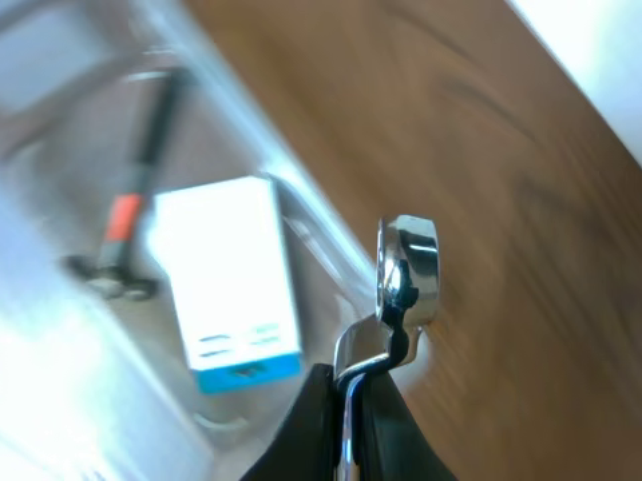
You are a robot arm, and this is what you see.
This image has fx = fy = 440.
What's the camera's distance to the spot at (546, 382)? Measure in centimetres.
35.5 cm.
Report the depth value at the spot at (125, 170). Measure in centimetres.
35.5 cm.
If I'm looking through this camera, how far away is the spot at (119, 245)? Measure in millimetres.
349 mm.
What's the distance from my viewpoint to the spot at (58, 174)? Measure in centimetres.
35.2 cm.
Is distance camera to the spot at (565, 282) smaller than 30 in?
Yes.
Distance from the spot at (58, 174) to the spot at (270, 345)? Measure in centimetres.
21.8 cm.
